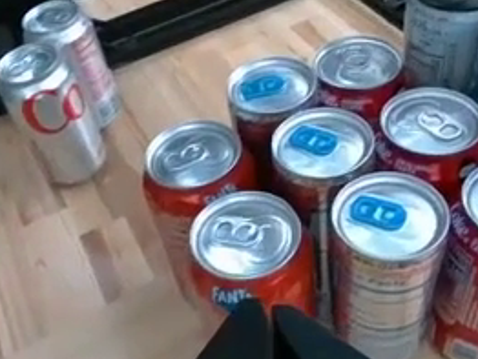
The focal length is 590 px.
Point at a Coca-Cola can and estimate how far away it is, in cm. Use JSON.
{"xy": [356, 61], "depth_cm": 36.5}
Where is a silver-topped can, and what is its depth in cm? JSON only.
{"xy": [389, 210], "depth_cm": 27.1}
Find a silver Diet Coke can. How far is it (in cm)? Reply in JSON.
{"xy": [41, 95], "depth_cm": 48.9}
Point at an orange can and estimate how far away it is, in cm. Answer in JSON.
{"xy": [252, 250], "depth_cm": 28.1}
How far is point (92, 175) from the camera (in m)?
0.572
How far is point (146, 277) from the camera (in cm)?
48.8
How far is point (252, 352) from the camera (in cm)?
8.1
